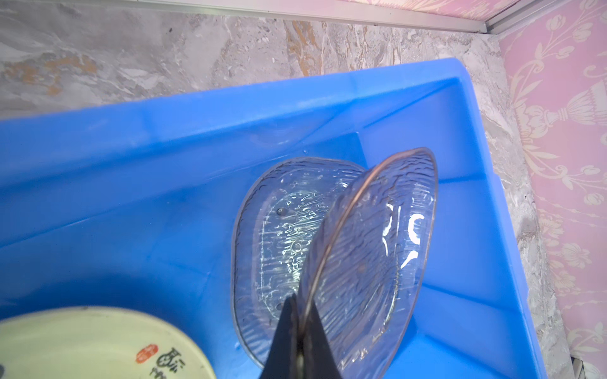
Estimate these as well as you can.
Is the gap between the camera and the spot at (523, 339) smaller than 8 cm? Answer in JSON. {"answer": false}
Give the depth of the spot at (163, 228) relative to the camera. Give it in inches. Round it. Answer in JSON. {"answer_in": 5}
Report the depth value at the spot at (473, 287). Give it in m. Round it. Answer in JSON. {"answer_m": 0.17}
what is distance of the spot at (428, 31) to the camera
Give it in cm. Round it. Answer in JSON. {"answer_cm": 31}
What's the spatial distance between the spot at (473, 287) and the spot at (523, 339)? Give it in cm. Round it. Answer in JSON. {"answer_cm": 4}
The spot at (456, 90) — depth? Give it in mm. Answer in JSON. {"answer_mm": 140}
